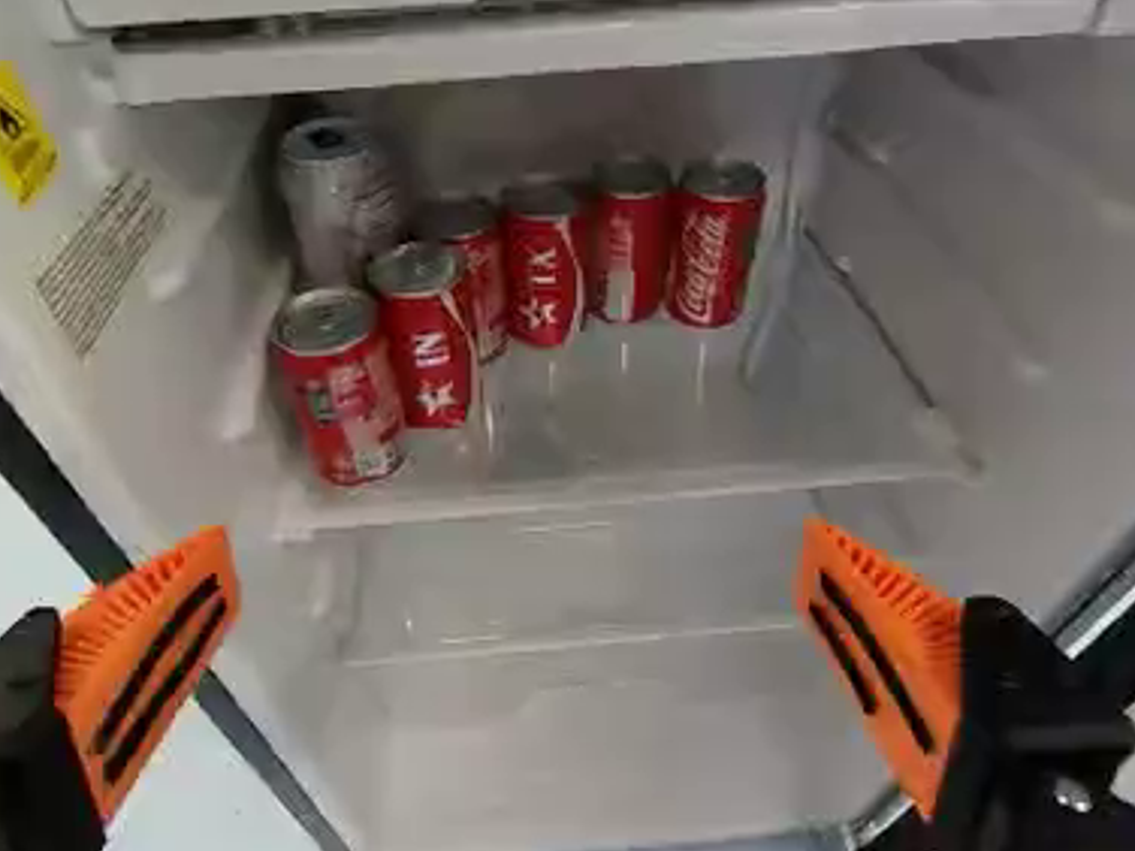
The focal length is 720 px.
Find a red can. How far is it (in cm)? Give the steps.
Pixel: (719, 203)
Endpoints: (708, 328), (723, 165)
Size in pixels = sqrt((723 - 708)**2 + (328 - 165)**2) = 164 px
True size ~ 10.8 cm
Distance from the camera = focal length * true size / size in pixels = 720 * 10.8 / 164 = 47.4 cm
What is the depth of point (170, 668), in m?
0.150
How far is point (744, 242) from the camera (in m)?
0.454
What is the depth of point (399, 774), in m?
0.630
